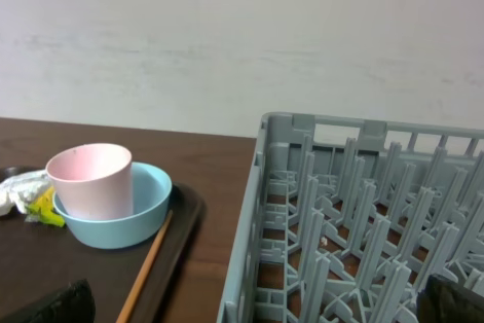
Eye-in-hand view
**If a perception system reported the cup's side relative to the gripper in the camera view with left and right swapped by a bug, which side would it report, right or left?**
Right

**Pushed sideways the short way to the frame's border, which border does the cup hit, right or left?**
Left

